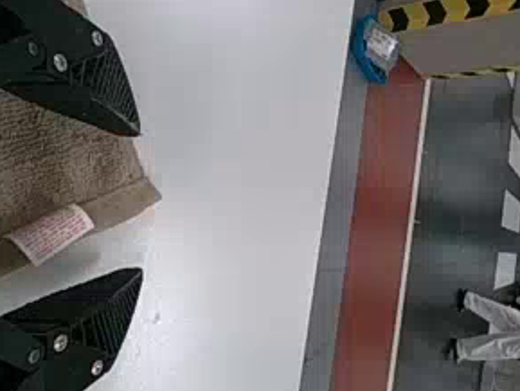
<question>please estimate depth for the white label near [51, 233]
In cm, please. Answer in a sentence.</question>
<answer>From the lens, the white label near [51, 233] is about 17.9 cm away.</answer>
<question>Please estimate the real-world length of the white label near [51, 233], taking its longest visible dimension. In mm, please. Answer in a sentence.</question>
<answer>From one end to the other, the white label near [51, 233] is roughly 32 mm.</answer>
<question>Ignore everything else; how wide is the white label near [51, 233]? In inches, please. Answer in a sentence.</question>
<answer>From the image, the width of the white label near [51, 233] is estimated at 0.7 in.</answer>
